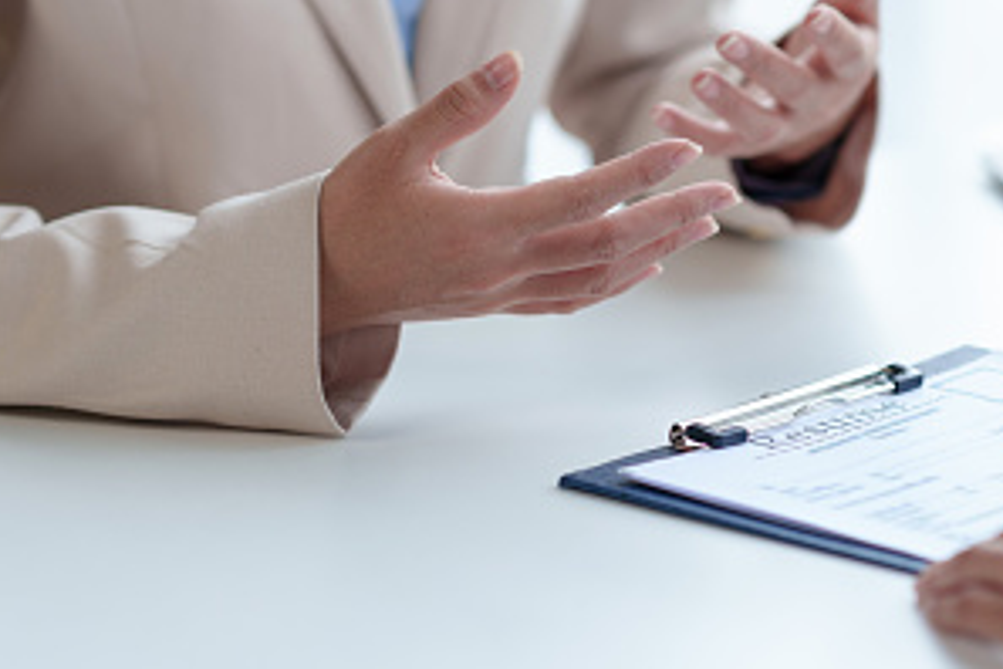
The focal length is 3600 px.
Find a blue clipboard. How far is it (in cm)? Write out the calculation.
Pixel: (744, 522)
Opposite edges: (558, 484), (984, 353)
Size in pixels = sqrt((984 - 558)**2 + (484 - 353)**2) = 446 px
Real size ~ 15.7 cm
Depth = focal length * real size / size in pixels = 3600 * 15.7 / 446 = 126.7 cm
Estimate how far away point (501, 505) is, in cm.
125.9
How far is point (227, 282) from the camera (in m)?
1.358
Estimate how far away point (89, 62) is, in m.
1.566
